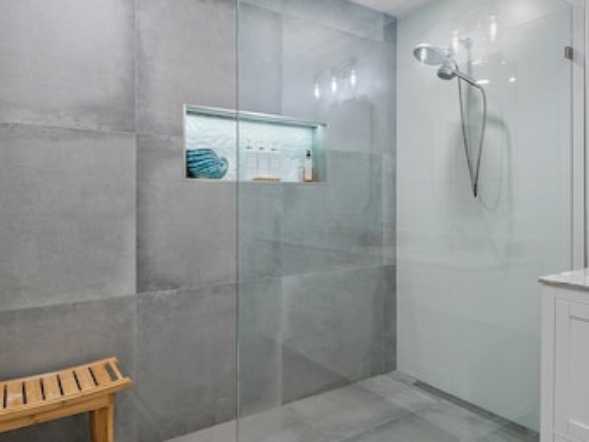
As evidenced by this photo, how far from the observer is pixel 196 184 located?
2.47 meters

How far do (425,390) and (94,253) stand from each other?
1598 millimetres

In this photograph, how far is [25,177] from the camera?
2130mm

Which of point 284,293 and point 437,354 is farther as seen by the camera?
point 437,354

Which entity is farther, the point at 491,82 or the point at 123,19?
the point at 123,19

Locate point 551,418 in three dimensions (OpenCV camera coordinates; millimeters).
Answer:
(982, 750, 1621)

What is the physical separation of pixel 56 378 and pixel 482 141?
206 cm

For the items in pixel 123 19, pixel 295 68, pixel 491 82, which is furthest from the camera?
pixel 123 19

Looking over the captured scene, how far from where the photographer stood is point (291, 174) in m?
1.47

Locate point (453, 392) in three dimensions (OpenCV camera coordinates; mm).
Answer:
(682, 724, 1870)

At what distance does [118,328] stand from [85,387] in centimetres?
37

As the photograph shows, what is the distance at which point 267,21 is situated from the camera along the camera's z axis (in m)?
1.39

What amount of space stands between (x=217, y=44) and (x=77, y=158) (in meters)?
0.90

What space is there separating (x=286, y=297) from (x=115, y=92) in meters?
1.40

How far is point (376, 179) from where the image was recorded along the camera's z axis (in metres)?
1.60

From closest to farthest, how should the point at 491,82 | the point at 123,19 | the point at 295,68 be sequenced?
the point at 295,68 < the point at 491,82 < the point at 123,19

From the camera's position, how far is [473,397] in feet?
6.28

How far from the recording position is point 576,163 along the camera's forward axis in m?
2.02

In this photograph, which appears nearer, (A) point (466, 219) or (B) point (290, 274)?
(B) point (290, 274)

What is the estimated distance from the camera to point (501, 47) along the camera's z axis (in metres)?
1.85

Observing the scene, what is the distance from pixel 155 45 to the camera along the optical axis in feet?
7.63

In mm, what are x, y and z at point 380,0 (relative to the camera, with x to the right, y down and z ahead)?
(312, -783, 1548)

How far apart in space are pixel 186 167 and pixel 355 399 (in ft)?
4.71
